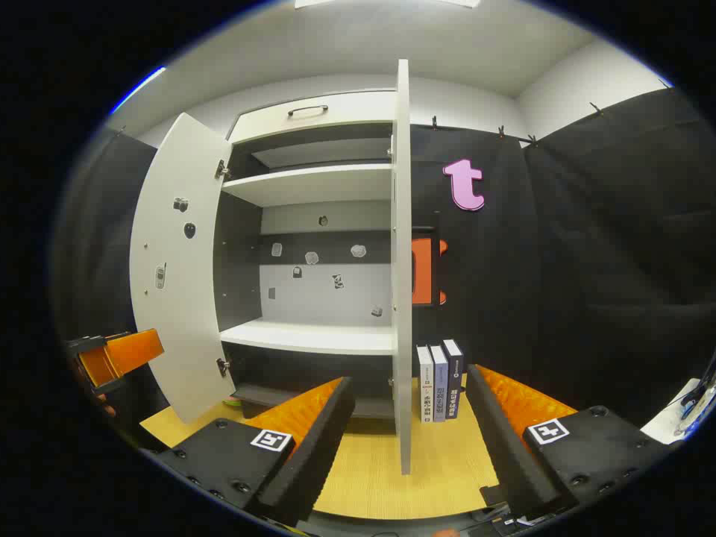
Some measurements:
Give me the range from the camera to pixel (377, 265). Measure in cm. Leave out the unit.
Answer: 72.7
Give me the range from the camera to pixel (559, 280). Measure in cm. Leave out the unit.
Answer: 70.4
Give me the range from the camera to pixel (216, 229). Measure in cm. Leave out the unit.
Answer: 56.8
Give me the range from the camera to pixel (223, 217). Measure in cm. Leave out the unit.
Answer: 59.1
